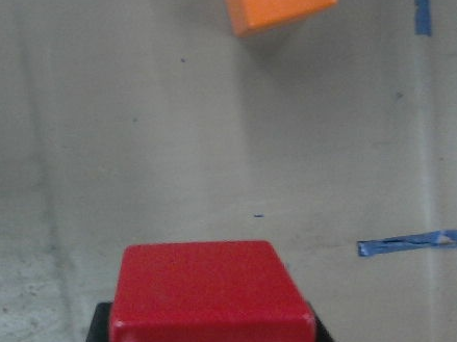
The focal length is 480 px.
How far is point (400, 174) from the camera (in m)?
0.319
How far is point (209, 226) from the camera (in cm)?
32.3
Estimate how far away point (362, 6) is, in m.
0.304
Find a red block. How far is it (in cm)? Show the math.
Pixel: (211, 325)
Endpoints: (110, 322), (313, 322)
Size in pixels = 313 - 110 = 203 px
Physical size ≈ 4.8 cm
Depth = focal length · physical size / size in pixels = 480 · 4.8 / 203 = 11.3 cm
